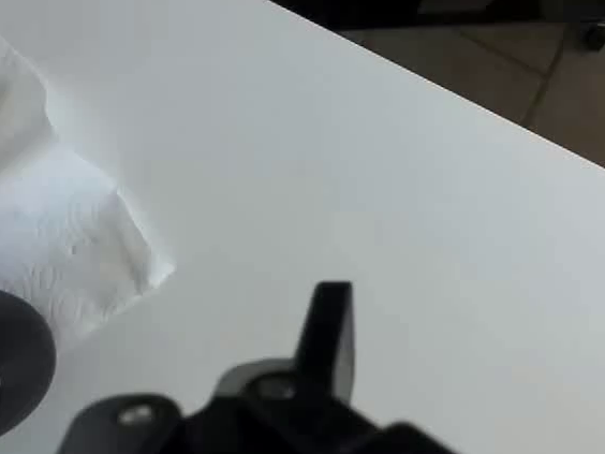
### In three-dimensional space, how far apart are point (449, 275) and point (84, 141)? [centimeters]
29.1 cm

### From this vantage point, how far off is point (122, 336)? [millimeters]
622 mm

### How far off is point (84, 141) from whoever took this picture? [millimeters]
609 mm

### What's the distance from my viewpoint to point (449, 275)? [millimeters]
603 mm

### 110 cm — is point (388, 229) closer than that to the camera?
Yes

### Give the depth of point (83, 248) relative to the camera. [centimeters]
61.0 cm

